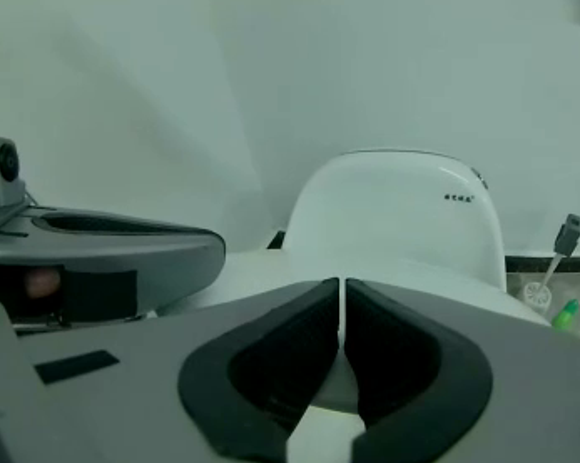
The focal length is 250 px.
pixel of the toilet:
(395, 214)
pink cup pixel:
no pink cup in this image
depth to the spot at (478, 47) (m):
0.37
